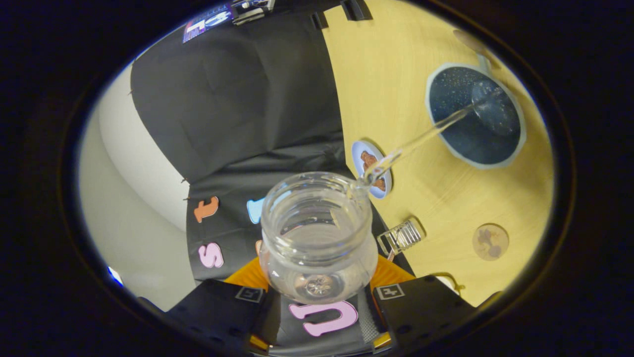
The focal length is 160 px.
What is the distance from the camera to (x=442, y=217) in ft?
0.881

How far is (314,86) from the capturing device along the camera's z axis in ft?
2.950

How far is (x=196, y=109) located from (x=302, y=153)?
1.050 metres

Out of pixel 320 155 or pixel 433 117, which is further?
pixel 320 155

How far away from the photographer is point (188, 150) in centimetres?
116.1

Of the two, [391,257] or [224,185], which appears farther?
[224,185]

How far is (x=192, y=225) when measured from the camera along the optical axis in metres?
1.093

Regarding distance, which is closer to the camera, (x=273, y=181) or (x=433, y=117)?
(x=433, y=117)

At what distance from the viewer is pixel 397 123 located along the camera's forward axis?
0.306m

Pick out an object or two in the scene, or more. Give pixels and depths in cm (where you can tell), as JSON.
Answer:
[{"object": "clear open-mouthed bottle", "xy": [317, 233]}, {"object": "wooden table", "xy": [386, 74], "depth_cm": 23.8}, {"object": "small round coaster", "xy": [369, 161]}, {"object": "dark blue cup", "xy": [460, 139]}, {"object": "thin clear stream", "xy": [421, 141]}, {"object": "small clear ribbed cap", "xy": [402, 236]}]

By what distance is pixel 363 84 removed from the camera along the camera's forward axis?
1.108ft

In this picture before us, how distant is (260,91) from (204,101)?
0.509 m

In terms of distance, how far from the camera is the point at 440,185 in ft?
0.829

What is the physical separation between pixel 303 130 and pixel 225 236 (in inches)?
40.84

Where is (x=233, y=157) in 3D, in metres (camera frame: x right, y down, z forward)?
(-0.764, -0.267, 1.260)

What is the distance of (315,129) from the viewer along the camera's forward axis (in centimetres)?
113.4

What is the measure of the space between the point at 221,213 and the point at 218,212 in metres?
0.043

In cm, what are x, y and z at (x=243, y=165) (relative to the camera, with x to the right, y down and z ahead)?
(-64.3, -18.3, 123.4)
